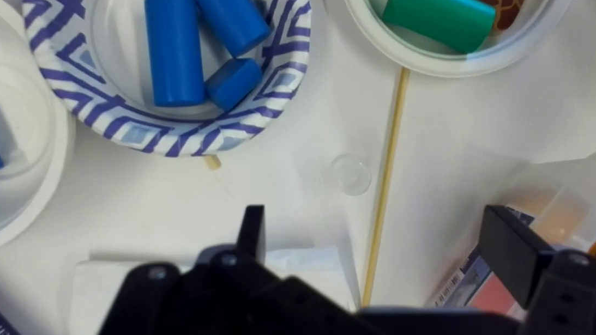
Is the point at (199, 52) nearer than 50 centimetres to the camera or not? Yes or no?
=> Yes.
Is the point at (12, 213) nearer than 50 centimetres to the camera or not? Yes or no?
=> Yes.
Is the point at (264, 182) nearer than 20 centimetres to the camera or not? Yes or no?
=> No.
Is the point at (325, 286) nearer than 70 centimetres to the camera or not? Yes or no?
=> Yes.
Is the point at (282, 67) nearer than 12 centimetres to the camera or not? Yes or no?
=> No.
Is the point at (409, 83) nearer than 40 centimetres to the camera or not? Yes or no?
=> Yes.
